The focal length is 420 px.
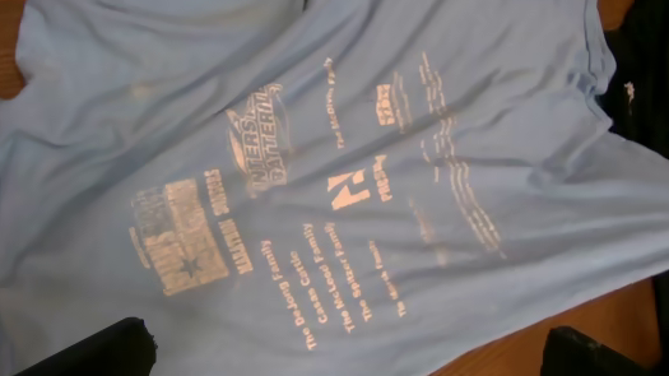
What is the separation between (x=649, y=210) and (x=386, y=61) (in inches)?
16.44

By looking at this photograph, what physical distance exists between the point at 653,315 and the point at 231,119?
0.633 metres

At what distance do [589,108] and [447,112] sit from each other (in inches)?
8.90

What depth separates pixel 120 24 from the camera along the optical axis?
13.21 inches

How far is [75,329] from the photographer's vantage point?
0.317 metres

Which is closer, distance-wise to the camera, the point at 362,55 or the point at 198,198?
the point at 198,198

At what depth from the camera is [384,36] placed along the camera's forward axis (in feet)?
1.387

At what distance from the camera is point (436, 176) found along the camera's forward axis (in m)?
0.440

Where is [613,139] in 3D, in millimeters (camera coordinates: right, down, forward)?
(373, -65, 537)

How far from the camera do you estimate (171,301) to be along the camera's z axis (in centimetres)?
34.2

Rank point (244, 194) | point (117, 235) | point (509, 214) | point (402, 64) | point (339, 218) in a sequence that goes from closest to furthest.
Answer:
point (117, 235)
point (244, 194)
point (339, 218)
point (402, 64)
point (509, 214)

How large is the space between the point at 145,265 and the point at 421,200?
266mm

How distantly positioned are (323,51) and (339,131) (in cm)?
7.8

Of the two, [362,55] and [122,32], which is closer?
[122,32]

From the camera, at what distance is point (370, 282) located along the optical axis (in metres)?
0.407

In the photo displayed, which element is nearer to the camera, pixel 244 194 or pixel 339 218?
pixel 244 194

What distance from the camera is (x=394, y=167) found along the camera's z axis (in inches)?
16.59

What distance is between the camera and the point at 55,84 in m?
0.318

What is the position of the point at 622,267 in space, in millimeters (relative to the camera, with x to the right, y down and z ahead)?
(380, 104, 527)

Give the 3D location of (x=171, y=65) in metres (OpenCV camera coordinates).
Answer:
(-0.135, -0.101, 0.348)

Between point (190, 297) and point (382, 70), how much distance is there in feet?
0.918

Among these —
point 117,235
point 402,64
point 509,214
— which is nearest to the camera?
point 117,235

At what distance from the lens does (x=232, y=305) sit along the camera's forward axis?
1.179 ft
